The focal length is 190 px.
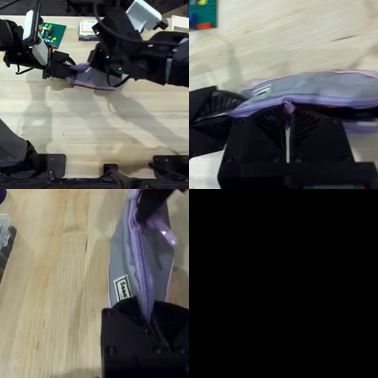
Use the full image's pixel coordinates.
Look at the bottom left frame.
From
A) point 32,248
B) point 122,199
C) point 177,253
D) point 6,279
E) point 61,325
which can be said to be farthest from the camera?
point 122,199

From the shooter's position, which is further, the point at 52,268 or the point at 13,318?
the point at 52,268

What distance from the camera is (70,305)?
0.286 m

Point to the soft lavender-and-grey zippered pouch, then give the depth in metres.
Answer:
(142, 268), 0.185 metres

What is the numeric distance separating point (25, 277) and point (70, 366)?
0.534 feet

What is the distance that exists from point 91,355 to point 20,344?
102mm

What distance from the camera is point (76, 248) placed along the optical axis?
1.097 feet

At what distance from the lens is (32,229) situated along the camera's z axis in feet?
1.212

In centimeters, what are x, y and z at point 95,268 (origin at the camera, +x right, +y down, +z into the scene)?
(0.2, -2.5, 31.1)

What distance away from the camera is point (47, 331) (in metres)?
0.273

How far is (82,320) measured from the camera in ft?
0.897

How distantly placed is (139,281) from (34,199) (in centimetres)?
33.1

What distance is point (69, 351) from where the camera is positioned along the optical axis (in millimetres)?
257

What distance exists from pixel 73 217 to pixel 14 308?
0.200m

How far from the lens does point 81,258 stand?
1.059 ft

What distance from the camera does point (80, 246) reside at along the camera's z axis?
0.335 m

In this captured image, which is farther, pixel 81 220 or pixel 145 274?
pixel 81 220

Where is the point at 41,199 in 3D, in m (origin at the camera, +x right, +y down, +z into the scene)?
(-0.111, -0.175, 0.406)
